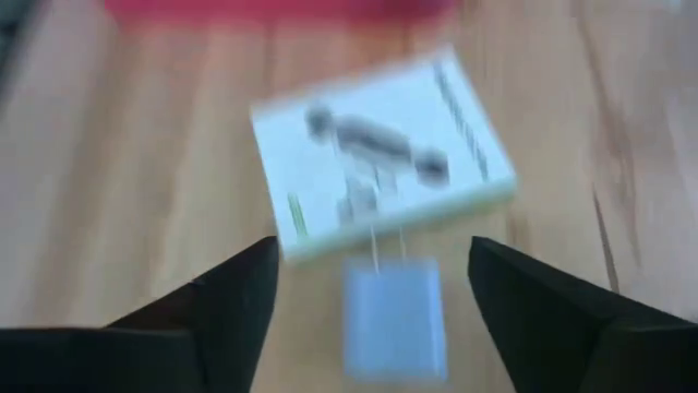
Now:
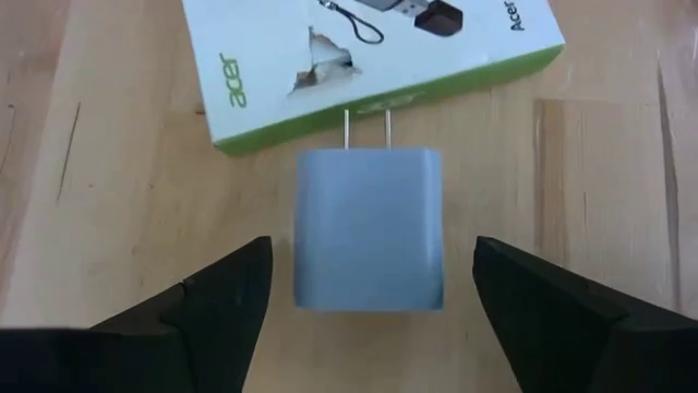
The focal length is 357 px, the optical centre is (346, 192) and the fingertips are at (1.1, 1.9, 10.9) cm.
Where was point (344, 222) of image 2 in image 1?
[376, 319]
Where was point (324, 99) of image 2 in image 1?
[359, 224]
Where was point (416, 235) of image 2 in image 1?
[424, 328]
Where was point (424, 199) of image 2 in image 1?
[429, 303]
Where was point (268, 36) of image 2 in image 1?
[319, 181]
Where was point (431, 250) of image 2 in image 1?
[435, 337]
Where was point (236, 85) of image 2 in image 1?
[298, 215]
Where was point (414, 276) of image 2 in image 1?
[425, 353]
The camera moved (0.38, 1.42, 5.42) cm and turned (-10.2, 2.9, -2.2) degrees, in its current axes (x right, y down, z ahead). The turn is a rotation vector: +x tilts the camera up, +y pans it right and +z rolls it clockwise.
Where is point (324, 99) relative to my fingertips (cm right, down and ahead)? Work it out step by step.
In image 1: (359, 224)
Lens distortion: small
Without the rotation = (359, 224) rotated by (10.2, -2.9, 2.2) degrees = (341, 160)
Shift in y = 160 - 99 = 61 px
Pixels from centre = 160 - 192 = -32 px
Depth = (focal length × move down - pixels from centre × move ahead) / shift = (357 × 1.42 - (-32) × 5.42) / 61 = (506.94 - (-173.44)) / 61 = 680.38 / 61 = 11.2 cm
Right of the camera = (x - centre x) × depth / focal length = (324 - 346) × 11.2 / 357 = -0.7 cm
Down from the camera = (y - centre y) × depth / focal length = (99 - 192) × 11.2 / 357 = -2.9 cm
Offset = (right, down, depth) - fingertips = (-0.7, -2.9, 11.2) - (1.1, 1.9, 10.9) = (-1.8, -4.8, 0.3) cm
If I closed now, would that point be between the fingertips? no
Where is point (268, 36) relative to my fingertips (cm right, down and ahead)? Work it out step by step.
In image 1: (319, 181)
Lens distortion: small
Without the rotation = (319, 181) rotated by (10.2, -2.9, 2.2) degrees = (302, 115)
Shift in y = 115 - 36 = 79 px
Pixels from centre = 115 - 192 = -77 px
Depth = (focal length × move down - pixels from centre × move ahead) / shift = (357 × 1.42 - (-77) × 5.42) / 79 = (506.94 - (-417.34)) / 79 = 924.28 / 79 = 11.7 cm
Right of the camera = (x - centre x) × depth / focal length = (268 - 346) × 11.7 / 357 = -2.6 cm
Down from the camera = (y - centre y) × depth / focal length = (36 - 192) × 11.7 / 357 = -5.1 cm
Offset = (right, down, depth) - fingertips = (-2.6, -5.1, 11.7) - (1.1, 1.9, 10.9) = (-3.7, -7.0, 0.8) cm
If I closed now, would that point be between the fingertips? no
